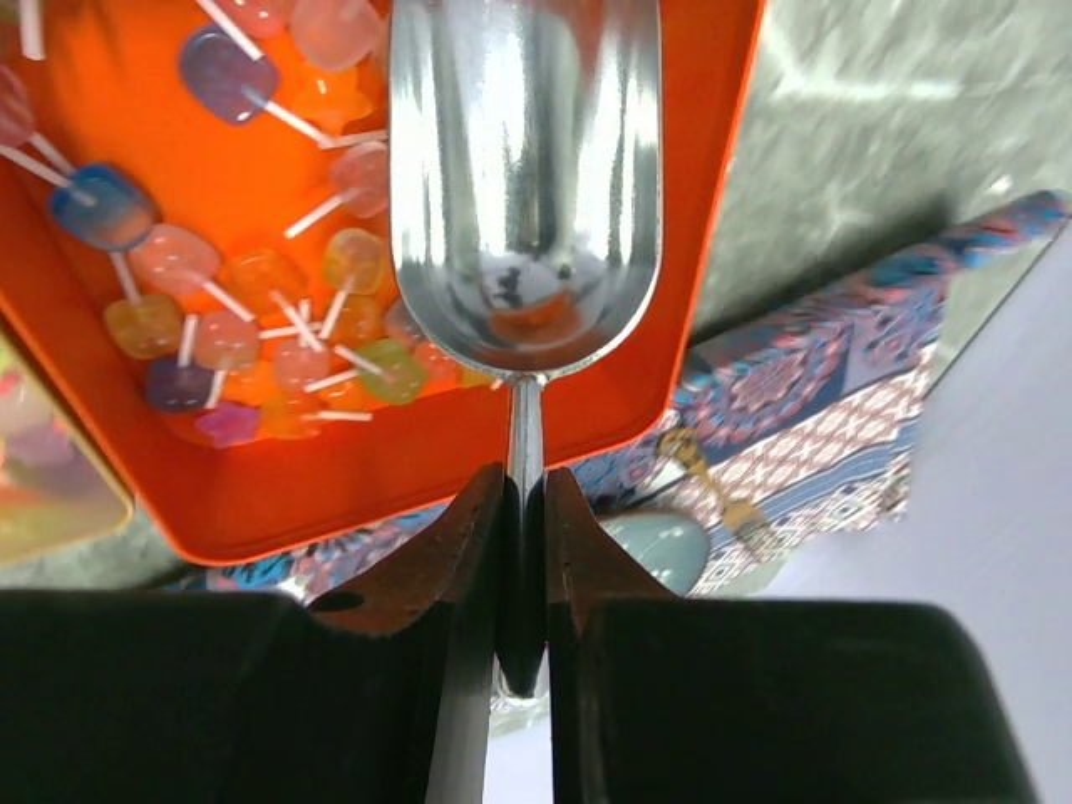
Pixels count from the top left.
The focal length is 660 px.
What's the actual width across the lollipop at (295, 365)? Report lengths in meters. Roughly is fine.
0.02
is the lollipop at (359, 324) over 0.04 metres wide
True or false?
false
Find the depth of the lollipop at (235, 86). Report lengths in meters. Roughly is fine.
0.17
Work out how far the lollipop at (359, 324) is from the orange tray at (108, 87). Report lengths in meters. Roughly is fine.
0.10
